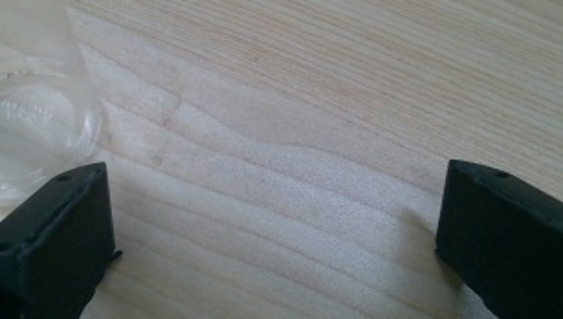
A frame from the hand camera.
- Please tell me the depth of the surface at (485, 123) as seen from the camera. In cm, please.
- 12.6 cm, roughly.
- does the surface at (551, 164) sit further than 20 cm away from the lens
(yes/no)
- no
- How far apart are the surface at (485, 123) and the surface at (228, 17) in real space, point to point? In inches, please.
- ~3.5 in
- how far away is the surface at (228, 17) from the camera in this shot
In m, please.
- It's 0.137 m away.
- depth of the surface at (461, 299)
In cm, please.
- The camera is 10.1 cm from the surface at (461, 299).
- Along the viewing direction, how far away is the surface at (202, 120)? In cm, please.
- 11.7 cm.
